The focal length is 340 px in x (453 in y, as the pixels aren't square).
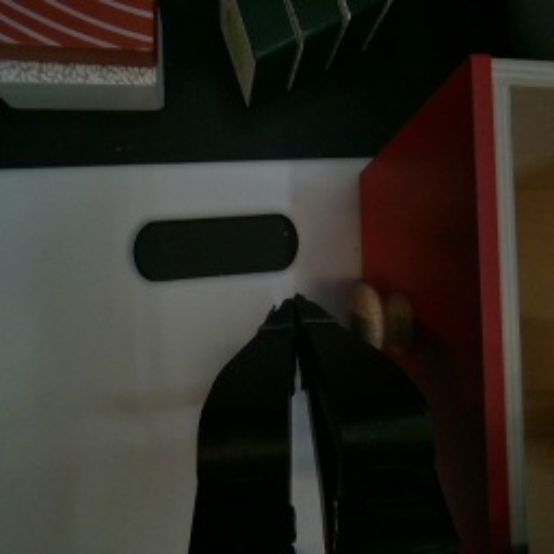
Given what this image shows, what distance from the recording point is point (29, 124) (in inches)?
6.01

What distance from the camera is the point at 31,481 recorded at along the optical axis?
144 millimetres

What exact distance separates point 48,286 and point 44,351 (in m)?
0.022

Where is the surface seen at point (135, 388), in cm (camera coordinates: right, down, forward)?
(-6.3, 3.8, 15.2)

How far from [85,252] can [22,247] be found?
26 millimetres

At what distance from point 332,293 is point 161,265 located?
83mm

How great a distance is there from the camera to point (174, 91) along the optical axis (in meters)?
0.163

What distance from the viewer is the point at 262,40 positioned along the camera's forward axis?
0.138 metres

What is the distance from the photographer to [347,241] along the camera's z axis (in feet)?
0.559

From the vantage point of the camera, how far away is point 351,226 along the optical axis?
6.74 inches

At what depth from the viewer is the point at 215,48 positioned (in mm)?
167

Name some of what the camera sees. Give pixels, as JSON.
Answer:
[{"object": "drawer knob", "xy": [381, 317]}]

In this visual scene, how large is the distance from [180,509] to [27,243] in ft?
0.370

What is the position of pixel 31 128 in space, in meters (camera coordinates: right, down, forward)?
(-0.111, -0.051, 0.153)

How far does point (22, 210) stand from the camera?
150 millimetres
